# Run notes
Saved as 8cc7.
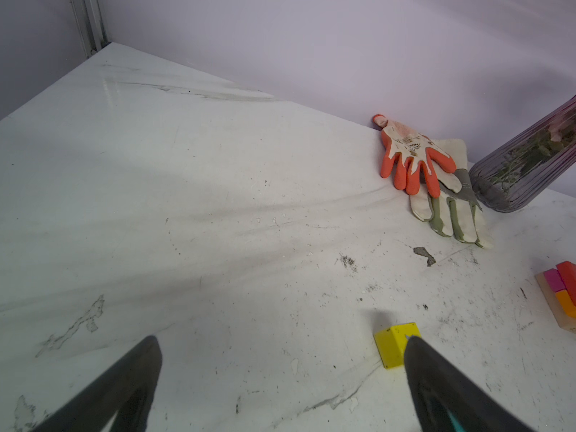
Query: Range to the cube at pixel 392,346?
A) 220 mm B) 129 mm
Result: A) 220 mm
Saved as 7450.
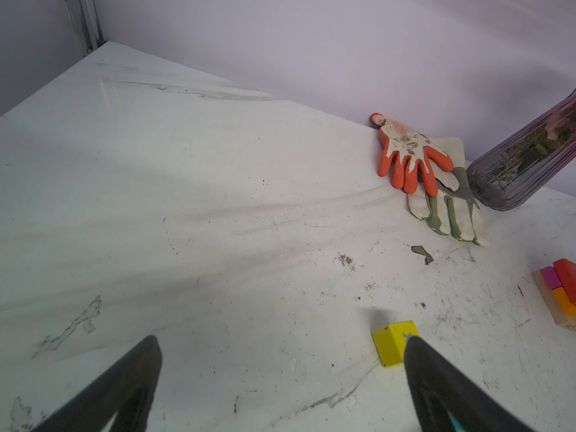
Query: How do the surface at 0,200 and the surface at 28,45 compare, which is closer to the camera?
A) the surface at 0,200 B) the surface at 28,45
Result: A) the surface at 0,200
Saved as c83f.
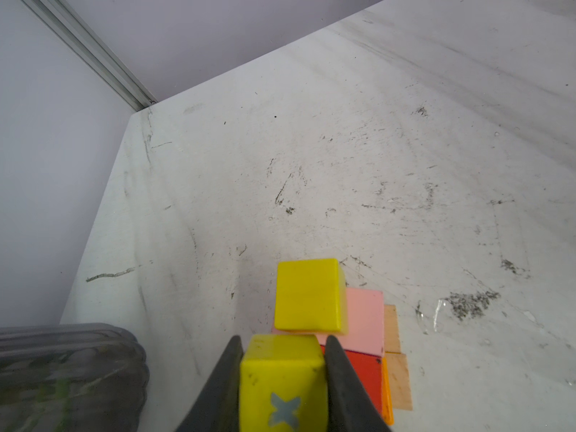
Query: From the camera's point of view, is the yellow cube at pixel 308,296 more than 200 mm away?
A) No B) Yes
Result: A) No
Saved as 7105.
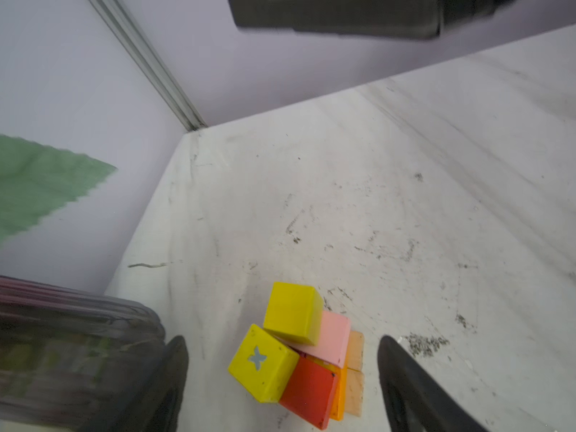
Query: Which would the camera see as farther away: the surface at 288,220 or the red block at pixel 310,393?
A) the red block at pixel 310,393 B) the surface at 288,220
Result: B) the surface at 288,220
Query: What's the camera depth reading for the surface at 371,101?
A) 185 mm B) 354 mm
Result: B) 354 mm
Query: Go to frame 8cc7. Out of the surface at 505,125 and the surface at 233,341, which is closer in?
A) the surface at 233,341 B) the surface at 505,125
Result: A) the surface at 233,341
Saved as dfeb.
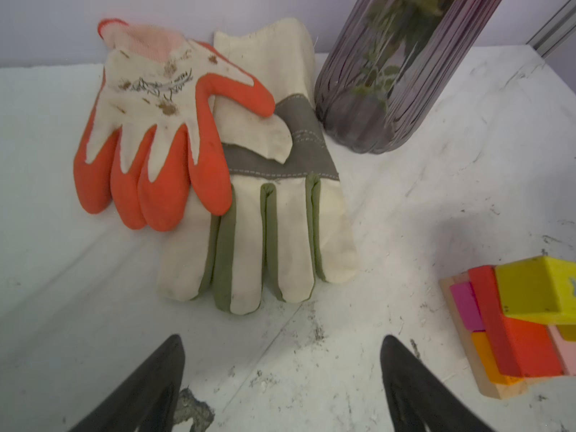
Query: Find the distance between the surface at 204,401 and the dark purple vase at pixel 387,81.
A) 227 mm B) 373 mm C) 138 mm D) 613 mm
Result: A) 227 mm
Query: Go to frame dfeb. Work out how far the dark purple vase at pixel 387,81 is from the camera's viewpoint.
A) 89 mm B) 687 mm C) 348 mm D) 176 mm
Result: D) 176 mm
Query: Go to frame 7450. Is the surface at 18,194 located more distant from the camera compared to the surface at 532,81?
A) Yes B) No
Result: B) No
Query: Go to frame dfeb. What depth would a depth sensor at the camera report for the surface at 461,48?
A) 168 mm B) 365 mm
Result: A) 168 mm
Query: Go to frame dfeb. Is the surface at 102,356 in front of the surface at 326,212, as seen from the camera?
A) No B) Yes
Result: B) Yes
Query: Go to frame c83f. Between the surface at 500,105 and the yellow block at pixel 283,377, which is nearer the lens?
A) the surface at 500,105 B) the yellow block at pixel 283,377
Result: B) the yellow block at pixel 283,377
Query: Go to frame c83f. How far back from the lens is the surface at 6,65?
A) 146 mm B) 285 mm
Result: B) 285 mm
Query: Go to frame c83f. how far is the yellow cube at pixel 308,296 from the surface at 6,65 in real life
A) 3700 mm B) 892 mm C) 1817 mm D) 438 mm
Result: D) 438 mm
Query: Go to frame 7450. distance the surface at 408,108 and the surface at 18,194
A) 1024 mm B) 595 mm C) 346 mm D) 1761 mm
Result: B) 595 mm
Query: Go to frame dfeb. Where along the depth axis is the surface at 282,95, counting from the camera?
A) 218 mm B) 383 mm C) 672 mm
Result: A) 218 mm
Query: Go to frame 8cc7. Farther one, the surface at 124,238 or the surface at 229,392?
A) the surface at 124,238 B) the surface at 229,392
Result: A) the surface at 124,238
